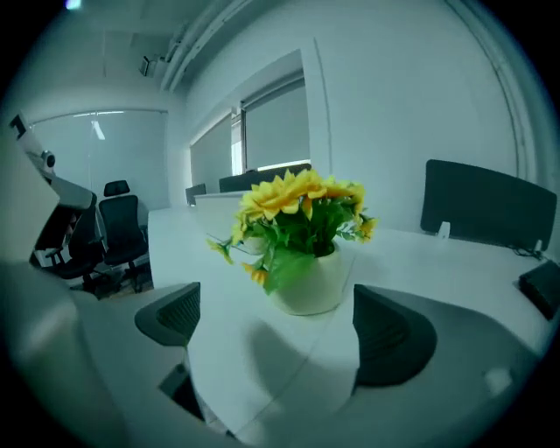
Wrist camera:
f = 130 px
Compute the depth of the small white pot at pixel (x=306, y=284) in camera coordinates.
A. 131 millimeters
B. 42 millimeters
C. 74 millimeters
A.
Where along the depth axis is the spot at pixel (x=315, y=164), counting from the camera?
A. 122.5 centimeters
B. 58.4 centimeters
B.
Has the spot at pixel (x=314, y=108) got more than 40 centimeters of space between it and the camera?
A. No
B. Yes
B.
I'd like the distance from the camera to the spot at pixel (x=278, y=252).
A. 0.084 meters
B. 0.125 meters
B.
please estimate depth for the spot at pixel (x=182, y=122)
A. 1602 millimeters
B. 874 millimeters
A.
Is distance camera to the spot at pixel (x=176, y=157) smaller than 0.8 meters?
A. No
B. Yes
A.
